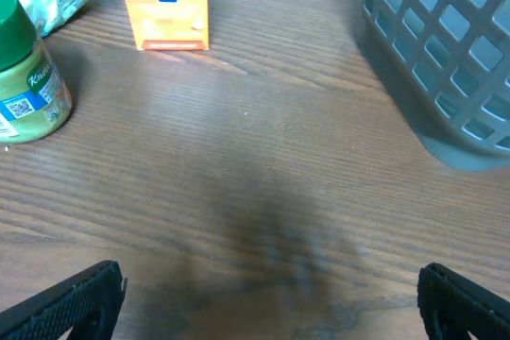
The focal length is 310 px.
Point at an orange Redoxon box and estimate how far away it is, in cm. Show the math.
Location: (169, 22)
Opposite edges: (131, 25), (207, 25)
Apparent span = 207 - 131 = 76 px
Physical span ≈ 6.5 cm
Depth = focal length · physical span / apparent span = 310 · 6.5 / 76 = 26.5 cm
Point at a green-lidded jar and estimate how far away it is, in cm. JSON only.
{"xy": [18, 100], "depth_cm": 19.1}
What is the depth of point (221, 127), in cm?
25.1
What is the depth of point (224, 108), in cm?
26.4
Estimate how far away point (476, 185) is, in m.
0.257
